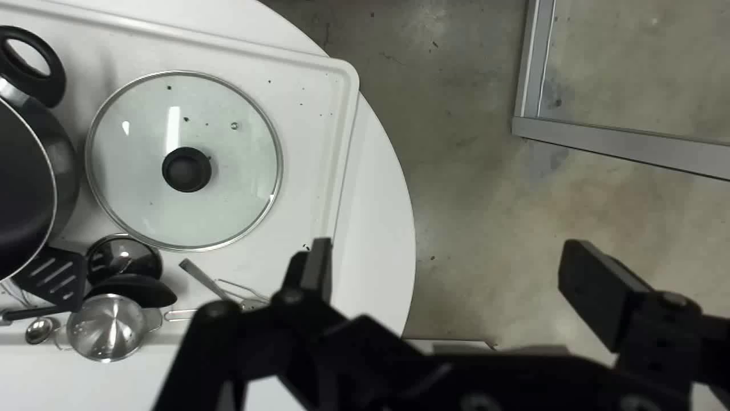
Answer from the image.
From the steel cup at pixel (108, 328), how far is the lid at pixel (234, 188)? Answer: They're about 23.8 centimetres apart.
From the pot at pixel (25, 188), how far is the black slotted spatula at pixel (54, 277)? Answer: They're about 11.8 centimetres apart.
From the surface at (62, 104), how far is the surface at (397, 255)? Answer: They're about 48.7 centimetres apart.
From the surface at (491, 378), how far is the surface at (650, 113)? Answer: They're about 172.4 centimetres apart.
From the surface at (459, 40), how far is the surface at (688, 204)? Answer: They're about 115.5 centimetres apart.
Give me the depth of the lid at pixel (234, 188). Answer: 58.3 centimetres or so.
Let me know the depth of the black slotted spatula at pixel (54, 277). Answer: 51.0 centimetres.
